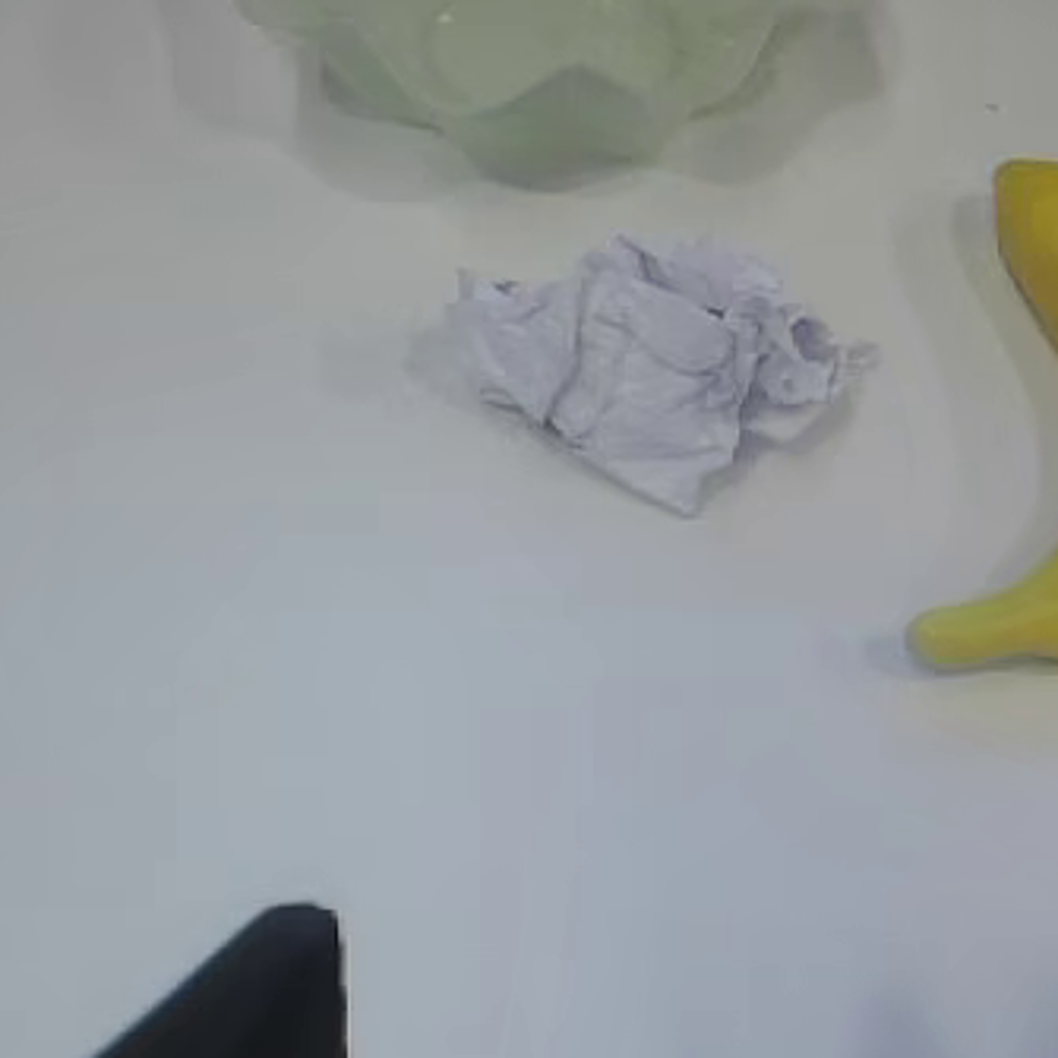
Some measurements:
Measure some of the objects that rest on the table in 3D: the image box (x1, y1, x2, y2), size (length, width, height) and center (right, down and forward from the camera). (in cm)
crumpled white paper: [448, 237, 875, 515]; [11.5, 5.1, 4.5]; [3.7, -4.2, 43.7] cm

